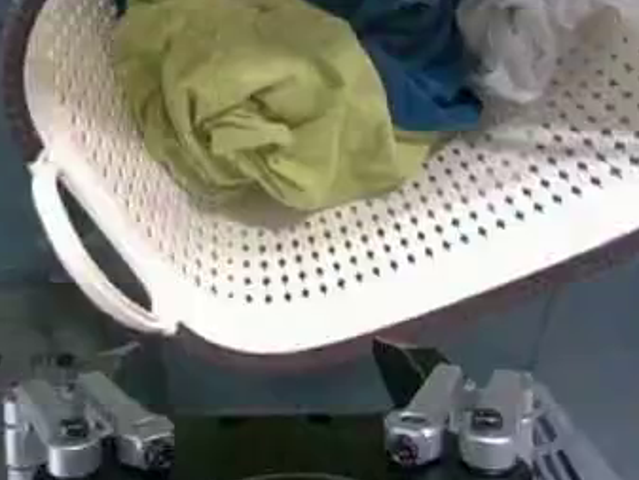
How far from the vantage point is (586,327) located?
0.838m

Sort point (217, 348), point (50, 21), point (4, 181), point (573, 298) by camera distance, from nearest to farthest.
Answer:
point (50, 21) < point (217, 348) < point (4, 181) < point (573, 298)

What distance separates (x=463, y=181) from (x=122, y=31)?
284mm

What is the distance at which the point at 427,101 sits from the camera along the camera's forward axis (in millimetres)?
471

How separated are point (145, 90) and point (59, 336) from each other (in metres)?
0.291

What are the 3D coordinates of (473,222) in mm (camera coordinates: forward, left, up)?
(487, -113, 13)

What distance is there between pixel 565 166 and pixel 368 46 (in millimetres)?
173

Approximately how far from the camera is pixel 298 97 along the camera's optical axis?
1.377 ft

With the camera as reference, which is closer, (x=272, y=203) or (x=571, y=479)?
(x=272, y=203)

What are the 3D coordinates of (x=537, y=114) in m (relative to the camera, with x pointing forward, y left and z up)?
(0.515, -0.169, 0.099)

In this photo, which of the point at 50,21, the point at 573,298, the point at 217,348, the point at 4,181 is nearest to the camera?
the point at 50,21

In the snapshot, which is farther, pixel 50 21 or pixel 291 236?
pixel 291 236

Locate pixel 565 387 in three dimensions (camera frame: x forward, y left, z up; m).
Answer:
(0.900, -0.327, -0.198)

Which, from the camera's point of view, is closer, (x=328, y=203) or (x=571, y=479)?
(x=328, y=203)

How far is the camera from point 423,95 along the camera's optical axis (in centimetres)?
46.8

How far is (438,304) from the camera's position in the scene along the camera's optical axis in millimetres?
443

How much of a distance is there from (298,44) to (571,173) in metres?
0.223

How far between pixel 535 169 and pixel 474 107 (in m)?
0.068

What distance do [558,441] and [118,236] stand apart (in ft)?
2.071

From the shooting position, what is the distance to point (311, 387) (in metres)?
0.784

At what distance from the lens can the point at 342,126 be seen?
44.4 centimetres

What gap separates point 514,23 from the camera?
0.492 m

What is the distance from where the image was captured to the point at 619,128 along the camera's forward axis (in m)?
0.479
